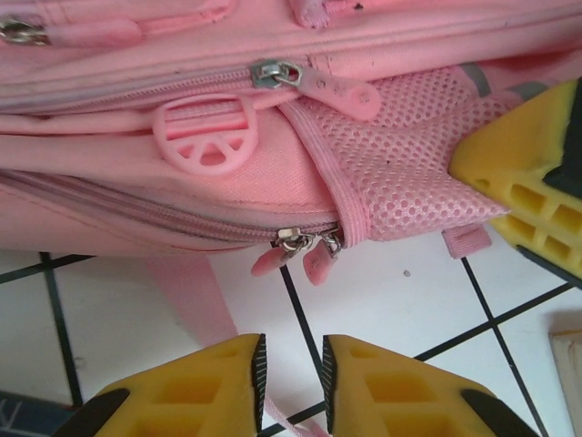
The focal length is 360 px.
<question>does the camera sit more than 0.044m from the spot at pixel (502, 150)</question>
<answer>Yes.</answer>
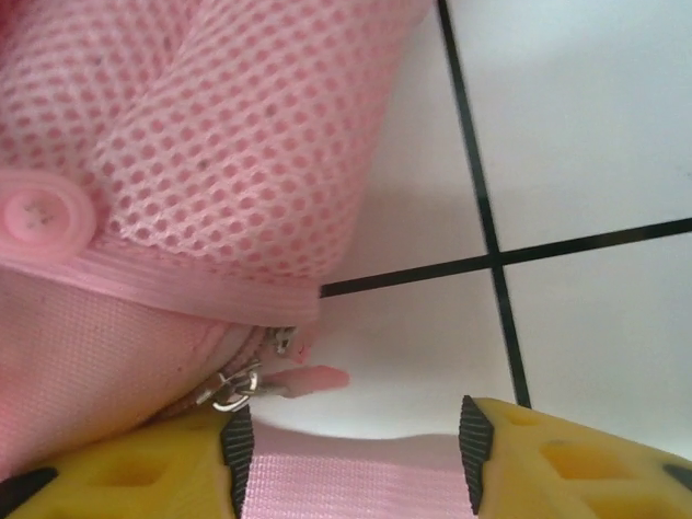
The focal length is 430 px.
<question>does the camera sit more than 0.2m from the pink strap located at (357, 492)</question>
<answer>No.</answer>
